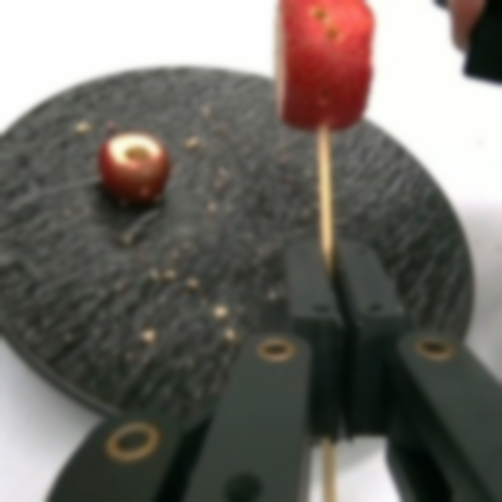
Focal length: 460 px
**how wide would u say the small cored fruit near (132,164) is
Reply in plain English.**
Around 0.028 m across.

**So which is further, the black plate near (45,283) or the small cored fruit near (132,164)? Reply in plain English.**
The small cored fruit is more distant.

